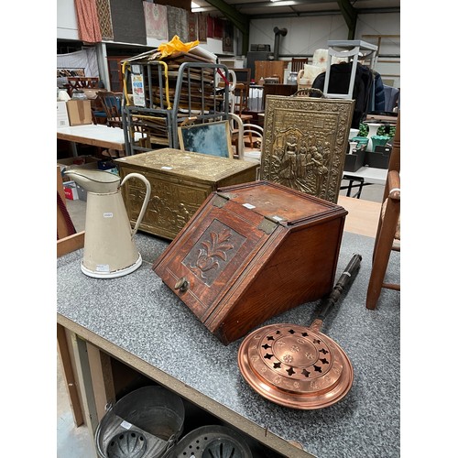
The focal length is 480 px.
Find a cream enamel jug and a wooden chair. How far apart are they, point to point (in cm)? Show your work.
Cream enamel jug: at (108, 224), depth ≈ 170.0 cm
Wooden chair: at (386, 228), depth ≈ 156.3 cm
Gap across the image ≈ 93.6 cm
Depth gap = 170.0 − 156.3 = 13.7 cm
Total distance = √(gap across the image² + depth gap²) = √(93.6² + 13.7²) = 94.6 cm
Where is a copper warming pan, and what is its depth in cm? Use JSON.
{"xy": [299, 358], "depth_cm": 129.1}
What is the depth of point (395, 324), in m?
1.59
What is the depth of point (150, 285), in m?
1.76
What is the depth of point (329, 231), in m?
1.59
